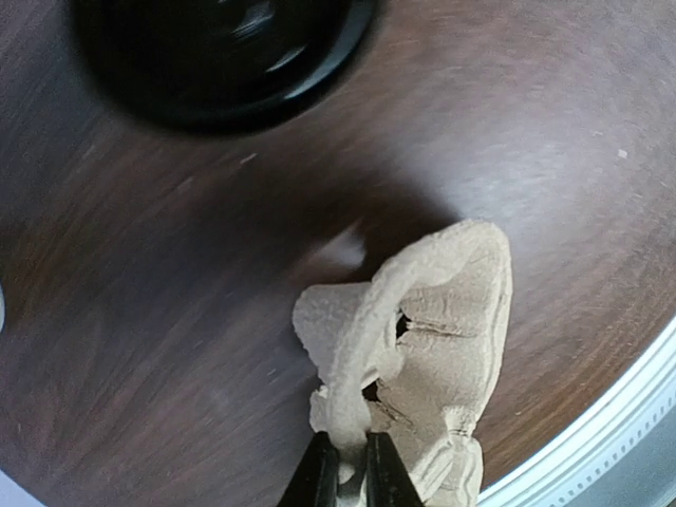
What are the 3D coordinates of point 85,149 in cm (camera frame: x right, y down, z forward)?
(-11.4, -5.0, 12.0)

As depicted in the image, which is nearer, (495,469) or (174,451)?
(174,451)

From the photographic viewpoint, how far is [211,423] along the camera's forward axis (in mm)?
170

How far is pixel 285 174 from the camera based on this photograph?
5.37 inches

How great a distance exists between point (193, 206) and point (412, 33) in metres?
0.115

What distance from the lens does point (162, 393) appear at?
0.527 ft

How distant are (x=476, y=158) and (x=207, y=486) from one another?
0.243 m

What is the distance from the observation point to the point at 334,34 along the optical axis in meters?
0.086

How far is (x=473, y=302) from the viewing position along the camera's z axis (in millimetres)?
139

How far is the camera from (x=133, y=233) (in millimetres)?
135

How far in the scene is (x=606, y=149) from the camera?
149 mm

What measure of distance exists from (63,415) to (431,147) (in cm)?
25.7

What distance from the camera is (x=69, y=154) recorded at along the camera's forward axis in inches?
4.70

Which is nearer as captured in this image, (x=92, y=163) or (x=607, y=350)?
(x=92, y=163)

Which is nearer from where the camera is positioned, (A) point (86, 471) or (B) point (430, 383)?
(B) point (430, 383)

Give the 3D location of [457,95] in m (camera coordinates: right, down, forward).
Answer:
(0.047, -0.071, 0.134)

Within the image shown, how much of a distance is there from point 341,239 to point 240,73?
0.077 meters
